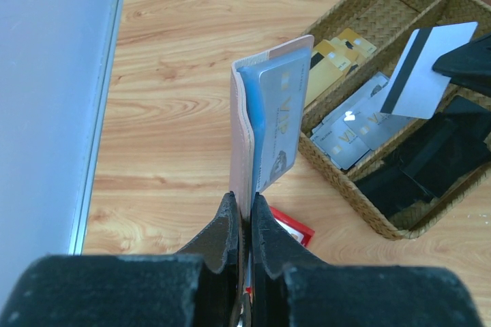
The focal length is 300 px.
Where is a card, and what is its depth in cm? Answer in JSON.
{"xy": [417, 85], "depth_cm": 25.0}
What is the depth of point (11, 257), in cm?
37.3
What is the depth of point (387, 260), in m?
0.332
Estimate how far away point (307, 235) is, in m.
0.344
